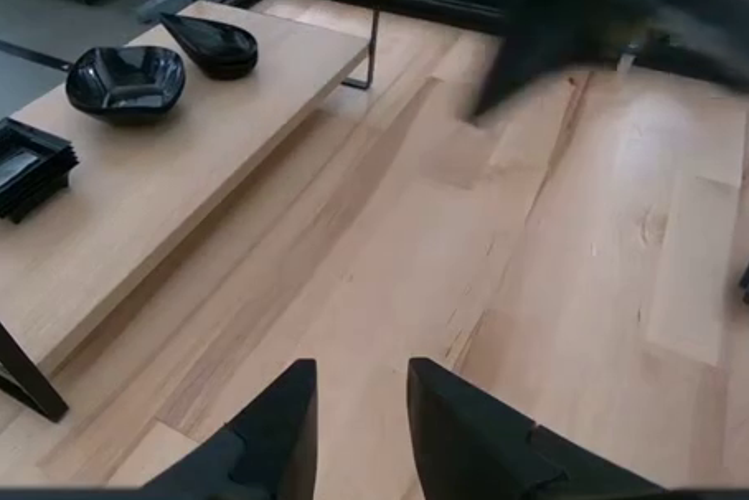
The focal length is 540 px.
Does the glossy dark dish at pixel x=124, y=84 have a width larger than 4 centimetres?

yes

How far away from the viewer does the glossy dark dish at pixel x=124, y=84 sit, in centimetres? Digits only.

38.8

